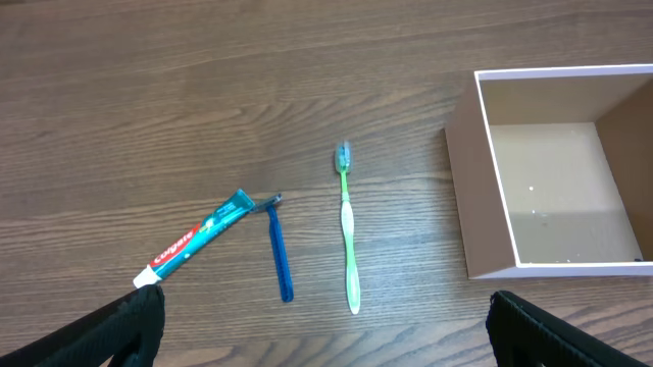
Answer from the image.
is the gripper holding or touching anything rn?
Nothing, it's empty
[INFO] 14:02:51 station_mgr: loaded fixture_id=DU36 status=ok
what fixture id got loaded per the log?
The log shows fixture id DU36.
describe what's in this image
A wooden surface seen from above with a toothpaste tube, a blue razor, a green and white toothbrush and an open box on the right, with two black gripper fingers at the bottom corners.
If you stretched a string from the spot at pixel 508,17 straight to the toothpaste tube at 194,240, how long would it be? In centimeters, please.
51.5
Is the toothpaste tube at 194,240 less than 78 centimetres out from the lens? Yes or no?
Yes.
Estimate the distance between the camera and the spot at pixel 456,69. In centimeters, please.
44.2
